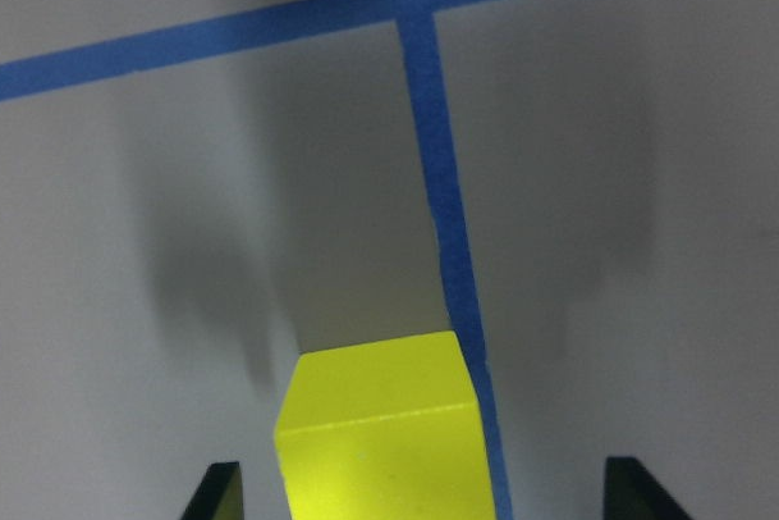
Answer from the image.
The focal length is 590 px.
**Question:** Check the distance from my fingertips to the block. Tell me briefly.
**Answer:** Around 0.025 m, I'd say.

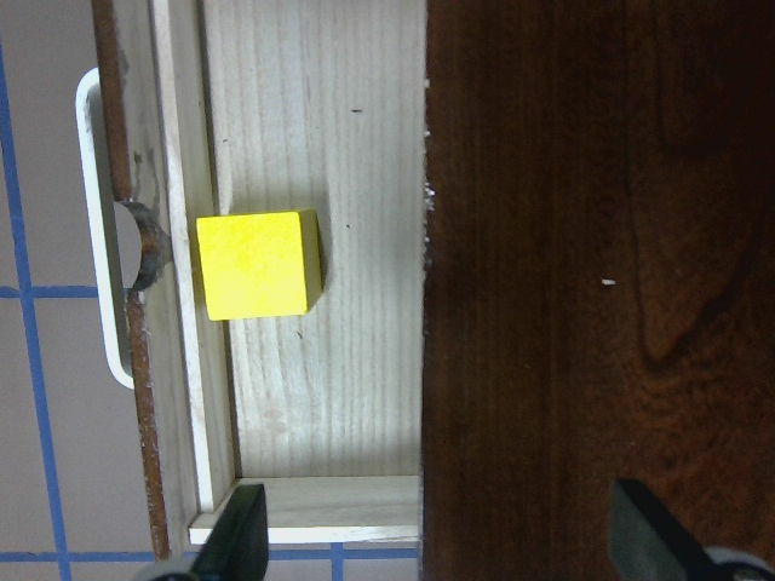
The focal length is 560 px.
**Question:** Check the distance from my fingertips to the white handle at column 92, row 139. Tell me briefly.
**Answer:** Around 0.236 m, I'd say.

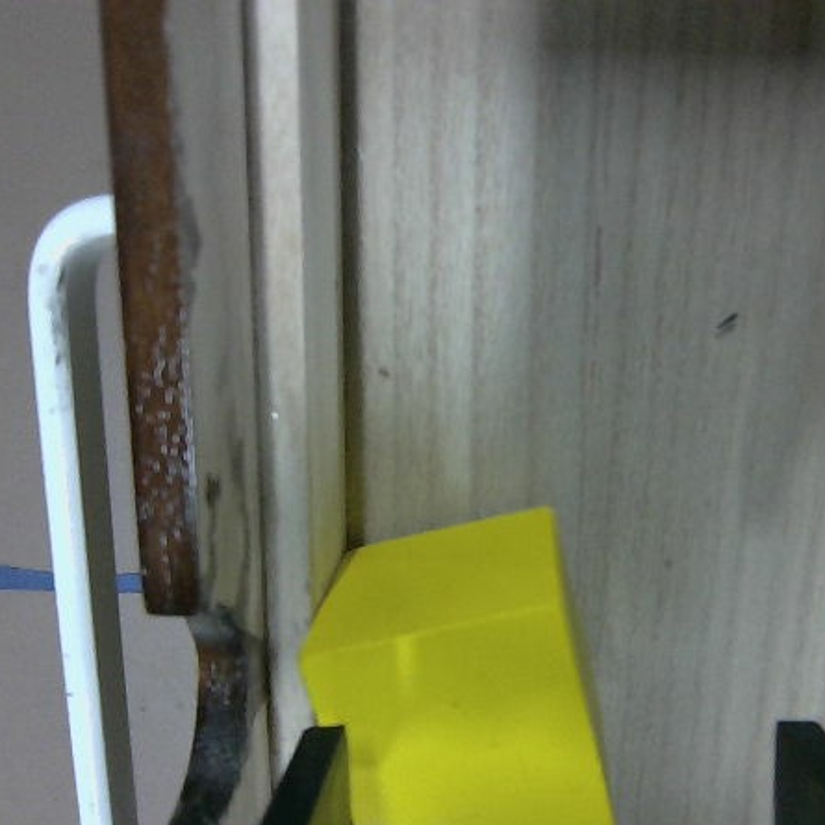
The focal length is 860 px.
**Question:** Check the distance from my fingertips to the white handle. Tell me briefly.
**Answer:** Around 0.129 m, I'd say.

